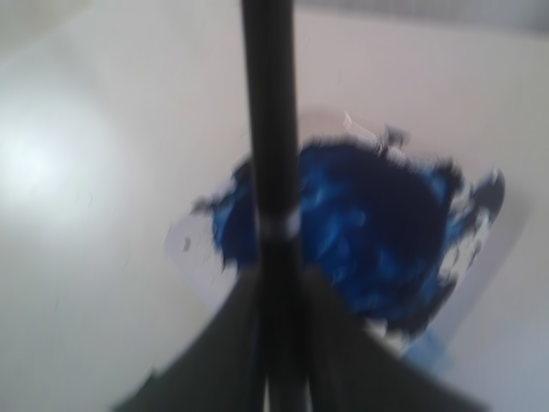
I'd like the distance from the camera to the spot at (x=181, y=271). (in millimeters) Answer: About 384 millimetres.
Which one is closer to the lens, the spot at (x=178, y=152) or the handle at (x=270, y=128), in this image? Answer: The handle at (x=270, y=128).
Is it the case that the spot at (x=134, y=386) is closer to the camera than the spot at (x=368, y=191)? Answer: Yes.
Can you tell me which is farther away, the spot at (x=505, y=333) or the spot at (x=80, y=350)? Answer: The spot at (x=80, y=350).
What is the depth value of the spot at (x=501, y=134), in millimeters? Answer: About 403 millimetres.
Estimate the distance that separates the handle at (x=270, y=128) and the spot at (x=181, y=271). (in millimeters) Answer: About 326 millimetres.
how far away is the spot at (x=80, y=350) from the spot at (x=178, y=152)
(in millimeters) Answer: About 245 millimetres.
